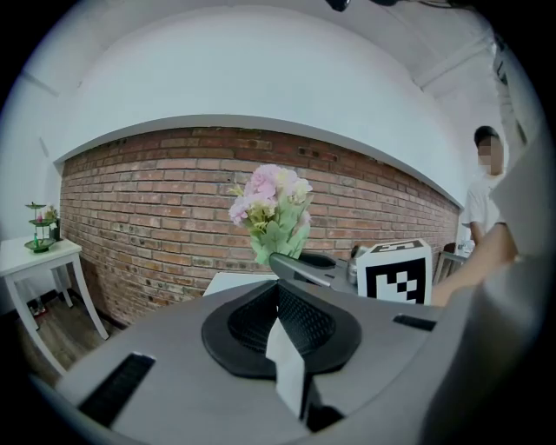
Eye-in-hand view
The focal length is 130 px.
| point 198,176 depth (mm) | 544 |
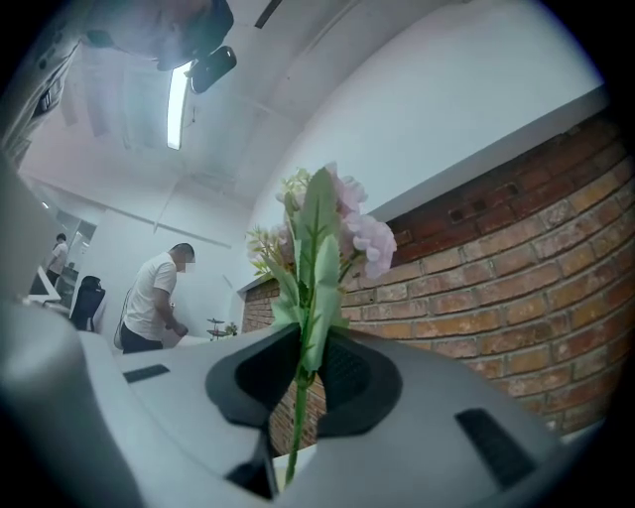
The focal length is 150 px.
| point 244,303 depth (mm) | 2044 |
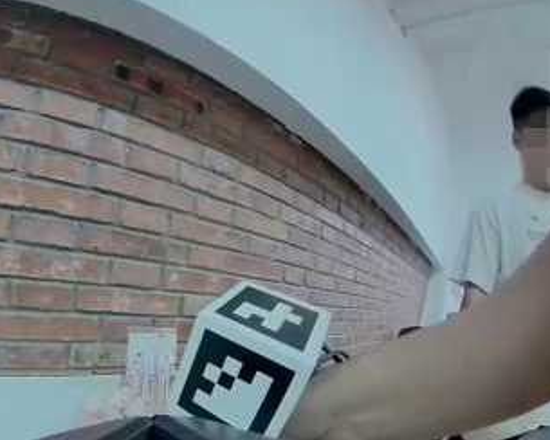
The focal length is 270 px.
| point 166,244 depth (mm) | 543 |
